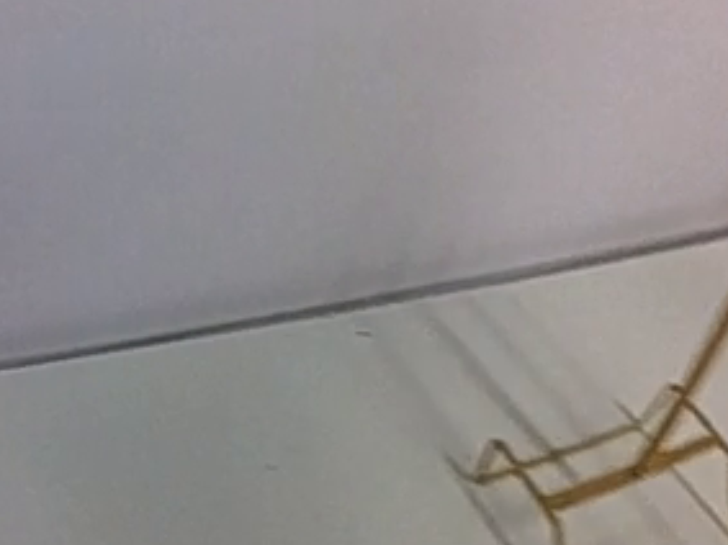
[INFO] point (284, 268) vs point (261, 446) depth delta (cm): 9.5
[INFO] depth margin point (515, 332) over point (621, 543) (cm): 14.5
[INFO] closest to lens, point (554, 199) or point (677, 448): point (677, 448)
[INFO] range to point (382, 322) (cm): 64.8
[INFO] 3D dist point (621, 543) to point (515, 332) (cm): 19.6
